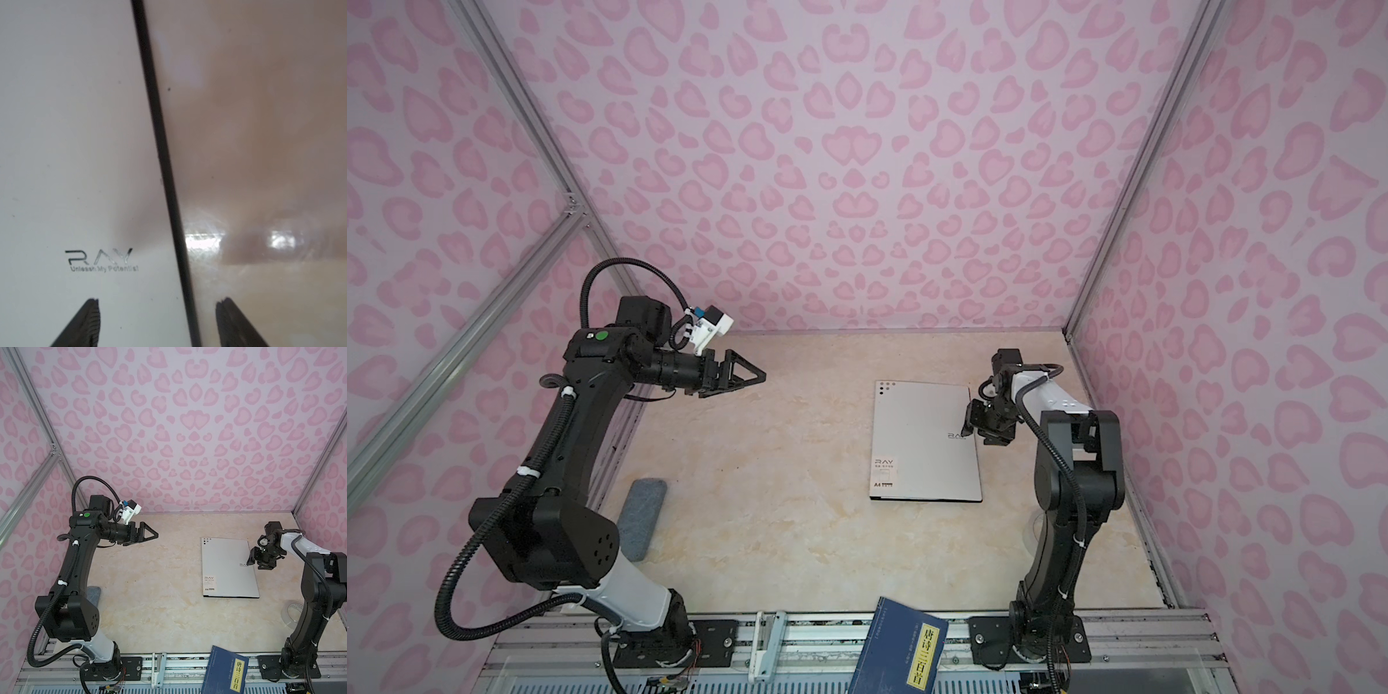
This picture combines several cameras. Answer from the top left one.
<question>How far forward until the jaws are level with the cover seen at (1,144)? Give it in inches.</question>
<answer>2.1 in</answer>
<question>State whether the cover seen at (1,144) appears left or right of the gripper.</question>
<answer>Left</answer>
